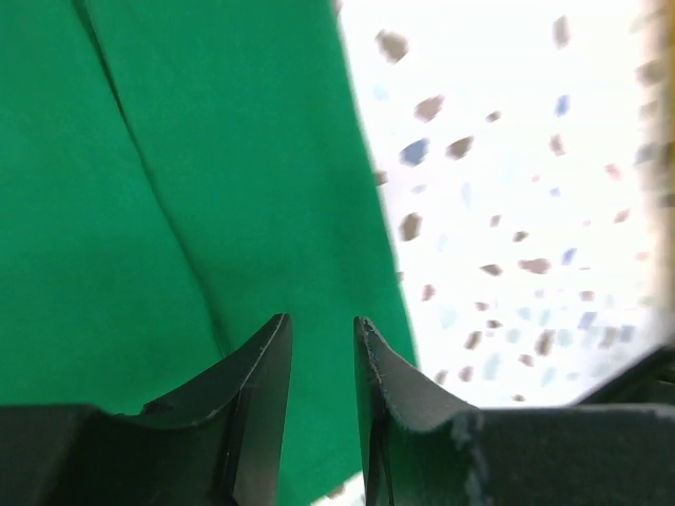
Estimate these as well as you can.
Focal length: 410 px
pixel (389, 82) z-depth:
8.6 inches.
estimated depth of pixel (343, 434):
8.8 inches.
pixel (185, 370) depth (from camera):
7.4 inches.
